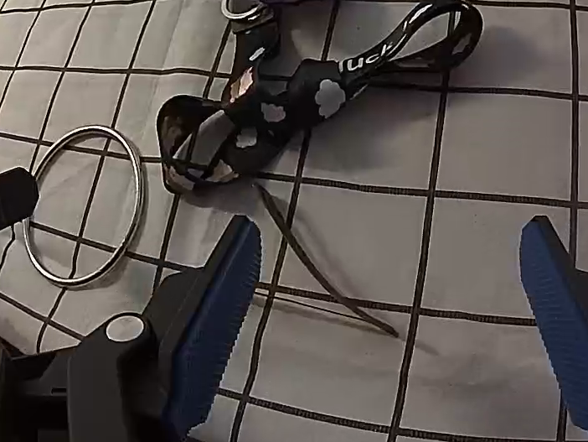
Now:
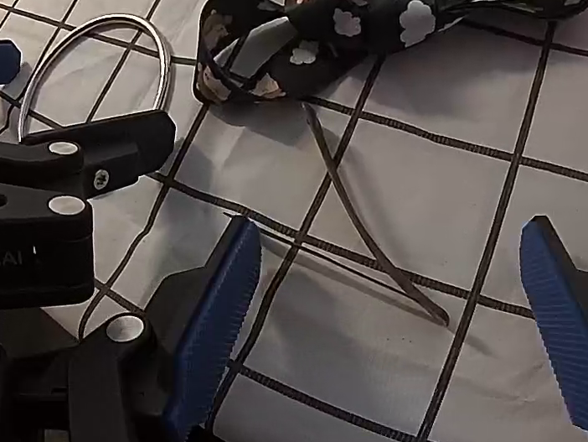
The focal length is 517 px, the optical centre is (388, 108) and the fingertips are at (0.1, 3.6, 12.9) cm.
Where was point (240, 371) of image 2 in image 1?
[246, 399]
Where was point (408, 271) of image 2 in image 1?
[358, 299]
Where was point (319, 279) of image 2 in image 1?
[290, 318]
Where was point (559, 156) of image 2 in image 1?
[467, 184]
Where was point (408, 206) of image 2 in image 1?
[351, 247]
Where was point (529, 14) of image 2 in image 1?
[424, 68]
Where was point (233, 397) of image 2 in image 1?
[247, 421]
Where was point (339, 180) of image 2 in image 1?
[293, 238]
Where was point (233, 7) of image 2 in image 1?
[181, 110]
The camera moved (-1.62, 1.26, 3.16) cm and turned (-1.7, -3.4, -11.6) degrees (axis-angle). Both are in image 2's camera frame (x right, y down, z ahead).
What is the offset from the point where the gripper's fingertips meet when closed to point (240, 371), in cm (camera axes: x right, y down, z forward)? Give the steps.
Match in image 1: (246, 399)
Lens distortion: too large to triangulate
Estimated depth: about 11.4 cm
Right of the camera: about -3.7 cm
Down from the camera: about 6.6 cm
Offset = (right, down, depth) - fingertips = (-3.7, 6.6, 11.4) - (0.1, 3.6, 12.9) = (-3.8, 3.0, -1.5) cm
Between the fingers? no
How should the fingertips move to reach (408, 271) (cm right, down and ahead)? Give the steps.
Match in image 1: (358, 299)
Lens distortion: too large to triangulate
Estimated depth: about 12.7 cm
Right of the camera = (x - centre x) * depth / focal length = (408 - 388) * 12.7 / 517 = 0.5 cm
Down from the camera = (y - centre y) * depth / focal length = (271 - 108) * 12.7 / 517 = 4.0 cm
Offset = (right, down, depth) - fingertips = (0.5, 4.0, 12.7) - (0.1, 3.6, 12.9) = (0.4, 0.4, -0.2) cm
Between the fingers? yes
